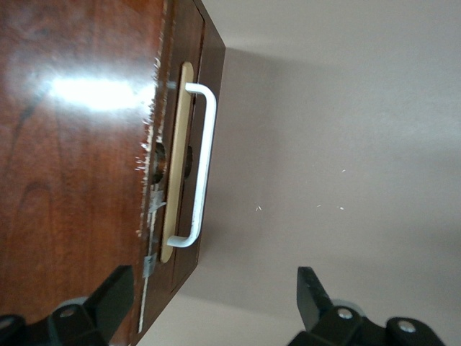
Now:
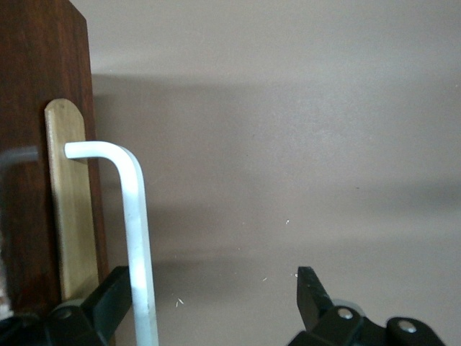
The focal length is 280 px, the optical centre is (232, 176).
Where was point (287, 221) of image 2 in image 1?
[344, 170]
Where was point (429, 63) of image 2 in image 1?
out of view
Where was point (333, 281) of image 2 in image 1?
[366, 217]
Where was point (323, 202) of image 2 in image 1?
[372, 162]
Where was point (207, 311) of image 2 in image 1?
[276, 218]
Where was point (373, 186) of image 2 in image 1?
[412, 158]
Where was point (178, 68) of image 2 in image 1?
[291, 53]
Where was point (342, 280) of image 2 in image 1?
[373, 218]
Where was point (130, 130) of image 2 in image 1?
[251, 89]
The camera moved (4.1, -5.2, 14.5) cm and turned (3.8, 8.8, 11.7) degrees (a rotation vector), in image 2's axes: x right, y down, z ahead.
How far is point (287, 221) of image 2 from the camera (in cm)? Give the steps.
In image 1: (344, 170)
Lens distortion: small
Corrected for the turn = (344, 170) rotated by (-3.8, -8.8, -11.7) degrees = (295, 171)
Parallax in y = 171 - 221 = -50 px
Pixels from centre = 171 - 176 = -5 px
Depth = (focal length × move down - pixels from centre × move ahead) / parallax = (280 × (-5.2) - (-5) × 14.5) / (-50) = (-1456 - (-72.5)) / (-50) = -1383.5 / (-50) = 27.7 cm
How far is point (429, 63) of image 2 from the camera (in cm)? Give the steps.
In image 1: out of view, so can't triangulate
Depth by eye ≈ 27.0 cm
